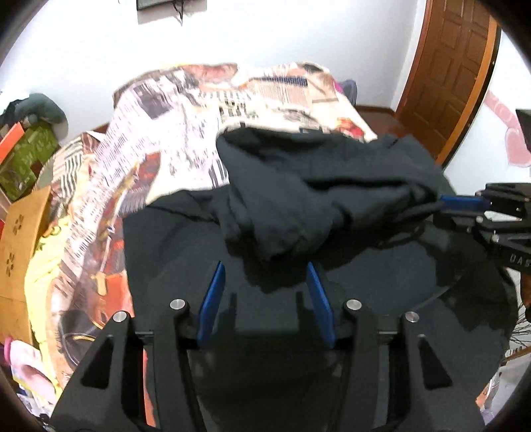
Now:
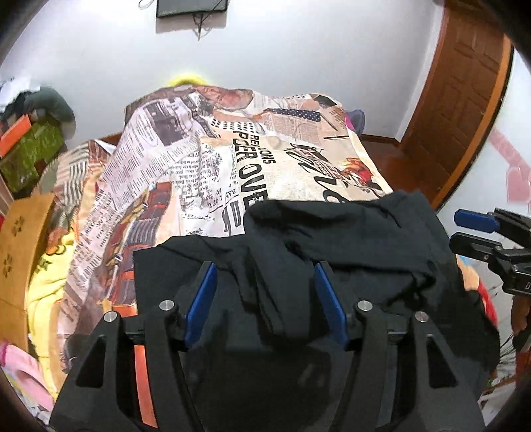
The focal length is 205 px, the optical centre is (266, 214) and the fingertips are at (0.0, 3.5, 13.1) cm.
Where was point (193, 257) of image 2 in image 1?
[179, 211]
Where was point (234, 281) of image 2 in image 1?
[219, 230]
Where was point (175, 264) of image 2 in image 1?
[162, 222]
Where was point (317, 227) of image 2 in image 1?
[293, 150]
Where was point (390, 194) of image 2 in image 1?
[379, 139]
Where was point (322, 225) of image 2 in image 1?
[299, 148]
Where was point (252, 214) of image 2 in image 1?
[227, 139]
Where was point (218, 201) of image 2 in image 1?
[204, 161]
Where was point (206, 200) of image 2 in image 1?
[194, 162]
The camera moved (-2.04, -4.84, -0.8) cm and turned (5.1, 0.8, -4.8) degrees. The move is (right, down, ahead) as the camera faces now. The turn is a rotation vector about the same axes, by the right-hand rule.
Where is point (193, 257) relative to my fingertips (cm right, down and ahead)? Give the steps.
Same point in image 1: (179, 211)
Lens distortion: too large to triangulate
Estimated depth ≈ 25.8 cm
Right of the camera ≈ -9.8 cm
Down from the camera ≈ 5.7 cm
From the fingertips = (right, down, depth) - fingertips = (-9.8, 5.7, 25.8) - (0.0, 3.5, 13.1) = (-9.8, 2.2, 12.7) cm
Would the fingertips close on that exact spot? no
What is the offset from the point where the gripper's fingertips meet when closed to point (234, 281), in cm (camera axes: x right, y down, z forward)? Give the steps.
Same point in image 1: (219, 230)
Lens distortion: too large to triangulate
Estimated depth ≈ 24.1 cm
Right of the camera ≈ -3.9 cm
Down from the camera ≈ 8.3 cm
From the fingertips = (right, down, depth) - fingertips = (-3.9, 8.3, 24.1) - (0.0, 3.5, 13.1) = (-3.9, 4.8, 11.0) cm
Would the fingertips close on that exact spot? no
